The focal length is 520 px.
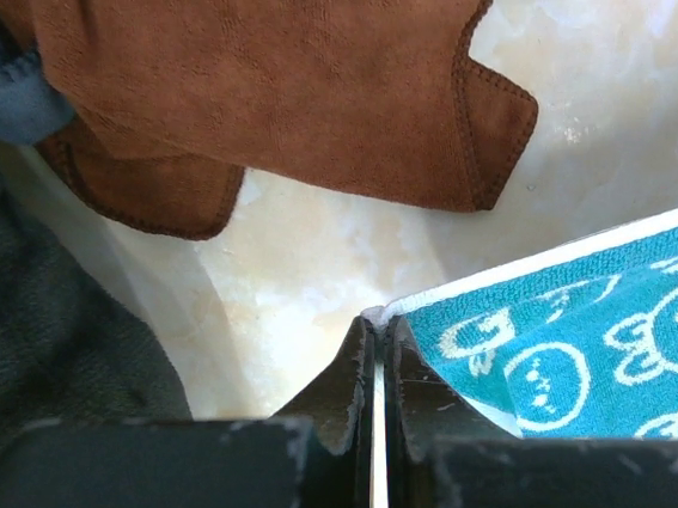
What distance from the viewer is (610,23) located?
0.216 meters

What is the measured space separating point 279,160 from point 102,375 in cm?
10.5

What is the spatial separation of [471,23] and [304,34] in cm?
6.4

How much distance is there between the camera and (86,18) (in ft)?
0.593

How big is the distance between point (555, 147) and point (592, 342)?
0.312 ft

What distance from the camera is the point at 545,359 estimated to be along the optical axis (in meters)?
0.241

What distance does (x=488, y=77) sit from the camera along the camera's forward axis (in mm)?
220

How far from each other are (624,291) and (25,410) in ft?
0.799

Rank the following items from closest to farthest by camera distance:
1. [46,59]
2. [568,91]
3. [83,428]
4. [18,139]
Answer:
[83,428] < [46,59] < [18,139] < [568,91]

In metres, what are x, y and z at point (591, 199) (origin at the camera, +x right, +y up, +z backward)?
(0.118, 0.026, -0.232)

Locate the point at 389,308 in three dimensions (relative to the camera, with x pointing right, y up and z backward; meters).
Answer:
(0.014, -0.015, -0.142)

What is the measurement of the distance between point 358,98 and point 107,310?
0.420ft

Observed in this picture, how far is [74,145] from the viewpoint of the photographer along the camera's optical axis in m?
0.221

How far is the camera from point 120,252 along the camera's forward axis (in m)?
0.247

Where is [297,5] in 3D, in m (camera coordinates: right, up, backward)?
(-0.014, 0.083, -0.175)

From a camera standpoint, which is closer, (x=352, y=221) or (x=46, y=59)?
(x=46, y=59)

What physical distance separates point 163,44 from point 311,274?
0.113 m

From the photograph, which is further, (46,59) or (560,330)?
(560,330)

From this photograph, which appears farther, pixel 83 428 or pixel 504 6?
pixel 504 6

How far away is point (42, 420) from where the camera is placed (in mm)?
156

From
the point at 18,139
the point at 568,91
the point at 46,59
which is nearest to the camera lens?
the point at 46,59

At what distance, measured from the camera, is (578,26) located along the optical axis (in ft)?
0.713

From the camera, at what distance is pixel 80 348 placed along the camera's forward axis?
0.621 ft
